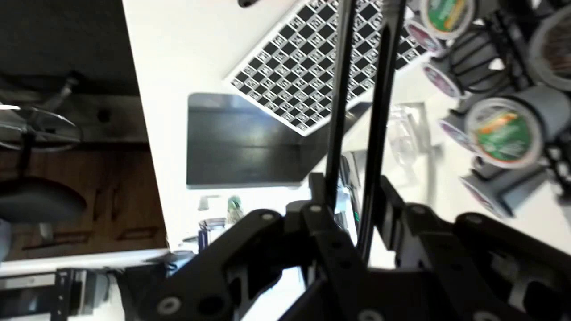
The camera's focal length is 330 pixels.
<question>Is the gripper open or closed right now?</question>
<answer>It's open a little, with a gap between its fingers.</answer>
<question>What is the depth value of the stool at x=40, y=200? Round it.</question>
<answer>It's 127 centimeters away.</answer>
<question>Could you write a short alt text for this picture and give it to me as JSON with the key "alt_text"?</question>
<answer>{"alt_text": "A black robot gripper above a white table with a black-and-white patterned board, a metal tray and a rack of coffee pods."}</answer>
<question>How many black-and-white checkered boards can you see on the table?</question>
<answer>There is one checkered board on the table.</answer>
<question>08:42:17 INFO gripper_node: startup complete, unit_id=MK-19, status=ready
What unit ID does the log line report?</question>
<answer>MK-19</answer>
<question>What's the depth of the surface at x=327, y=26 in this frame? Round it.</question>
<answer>The camera is 47 centimeters from the surface at x=327, y=26.</answer>
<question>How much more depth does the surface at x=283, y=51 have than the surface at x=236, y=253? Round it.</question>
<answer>I'd say 41 centimeters.</answer>
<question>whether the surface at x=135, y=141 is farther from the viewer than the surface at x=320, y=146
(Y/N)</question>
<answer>Y</answer>
